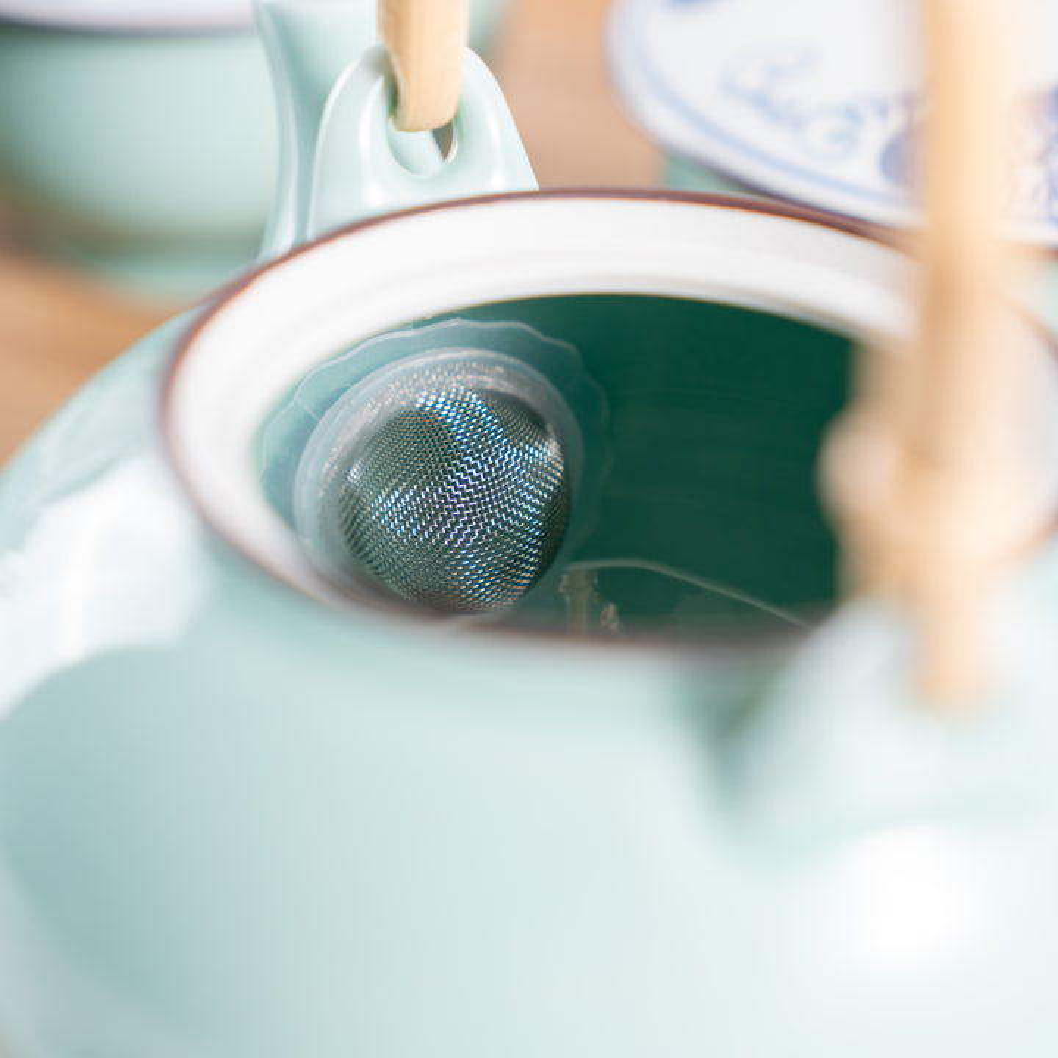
### Do you know how wide the ceramic teapot handle loop at pixel [378, 147] is? Roughly is fine.
21 mm.

### How wide is the metal mesh strainer at pixel [447, 481], so I know how far to open the claw?
[A] 65 mm
[B] 14 mm
[C] 142 mm
[D] 30 mm
D

### Estimate depth: the ceramic teapot handle loop at pixel [378, 147].
[A] 228 mm
[B] 107 mm
[C] 50 mm
[D] 24 mm
A

### What distance is there between the metal mesh strainer at pixel [447, 481] and the ceramic teapot handle loop at pixel [378, 147]?
[A] 141 mm
[B] 78 mm
[C] 44 mm
[D] 253 mm
C

